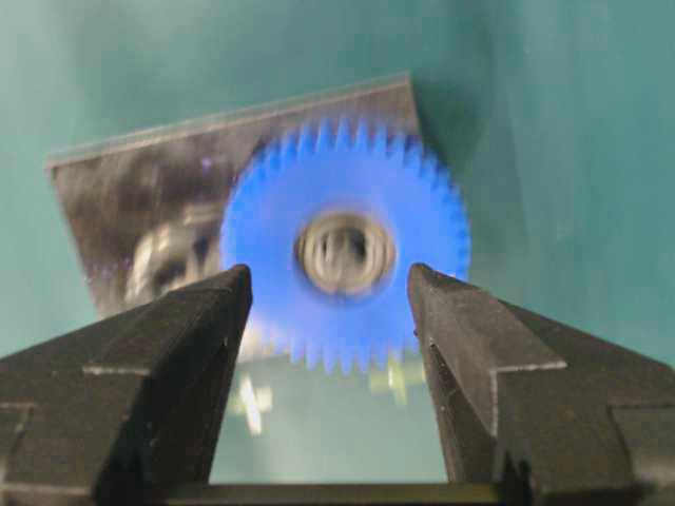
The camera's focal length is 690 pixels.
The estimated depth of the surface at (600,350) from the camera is 3.8 inches.
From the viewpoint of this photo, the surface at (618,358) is 3.6 inches away.
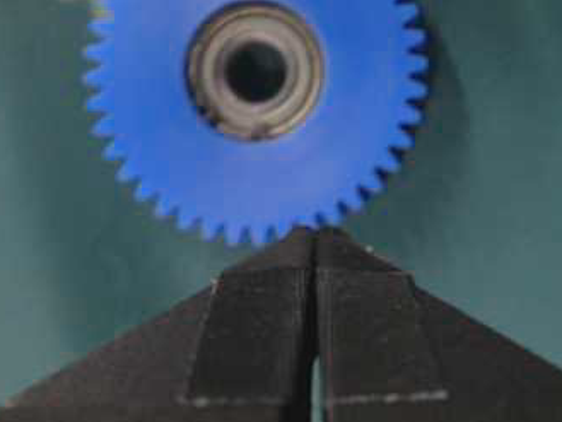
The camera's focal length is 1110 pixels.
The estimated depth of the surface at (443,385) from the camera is 3.7 inches.
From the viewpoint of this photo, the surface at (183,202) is 10.6 inches away.
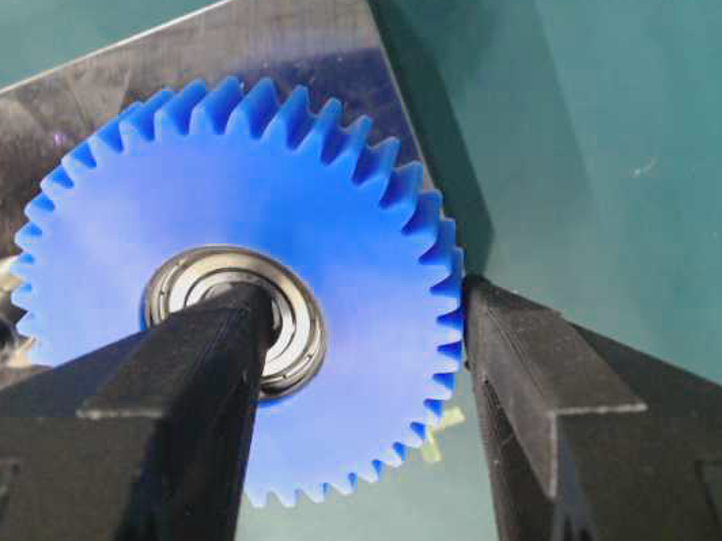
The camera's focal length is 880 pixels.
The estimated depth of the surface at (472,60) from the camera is 9.1 inches.
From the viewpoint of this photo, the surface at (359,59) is 8.3 inches away.
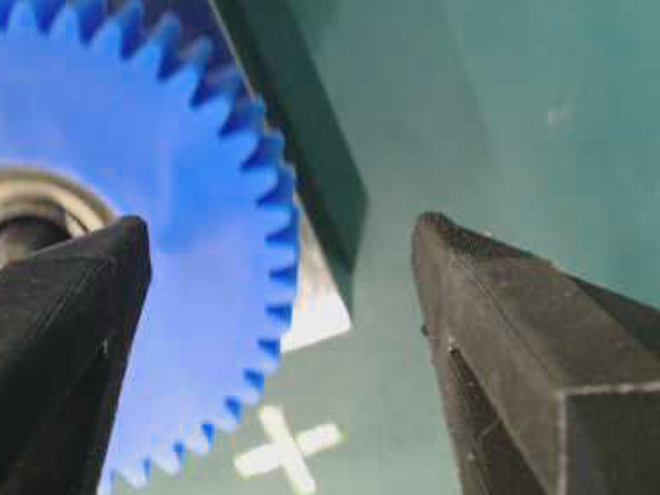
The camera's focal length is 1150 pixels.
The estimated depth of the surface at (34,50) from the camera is 6.4 inches.
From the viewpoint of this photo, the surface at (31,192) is 6.8 inches away.
